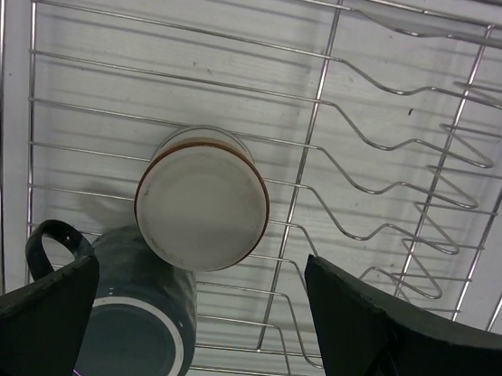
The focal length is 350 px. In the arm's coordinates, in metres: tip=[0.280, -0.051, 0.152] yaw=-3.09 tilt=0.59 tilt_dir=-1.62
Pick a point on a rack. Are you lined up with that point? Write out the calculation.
Rack: at (450, 184)
Going straight down, the gripper lands at: (196, 250)
Error right in the image: about 0.221 m
Error up in the image: about 0.017 m
Image right, in the arm's axes = (cos(yaw), sin(yaw)) = (cos(-3.09), sin(-3.09)) = (-0.999, -0.052)
Image up, in the arm's axes = (-sin(yaw), cos(yaw)) = (0.052, -0.999)
Move = error right * image right + error up * image up = 0.221 * (-0.999, -0.052) + 0.017 * (0.052, -0.999) = (-0.220, -0.028) m
Target = tip + move = (0.280, -0.051) + (-0.220, -0.028) = (0.060, -0.079) m
Distance to move = sqrt((-0.220)^2 + (-0.028)^2) = 0.222 m
Lined up (within 0.02 m)? 0.222 >= 0.02, so no
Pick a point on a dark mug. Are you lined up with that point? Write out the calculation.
Dark mug: at (137, 352)
Going straight down, the gripper lands at: (196, 250)
Error right in the image: about -0.033 m
Error up in the image: about -0.060 m
Image right, in the arm's axes = (cos(yaw), sin(yaw)) = (cos(-3.09), sin(-3.09)) = (-0.999, -0.052)
Image up, in the arm's axes = (-sin(yaw), cos(yaw)) = (0.052, -0.999)
Move = error right * image right + error up * image up = -0.033 * (-0.999, -0.052) + (-0.060) * (0.052, -0.999) = (0.030, 0.062) m
Target = tip + move = (0.280, -0.051) + (0.030, 0.062) = (0.310, 0.011) m
Distance to move = sqrt(0.030^2 + 0.062^2) = 0.069 m
Lined up (within 0.02 m)? 0.069 >= 0.02, so no
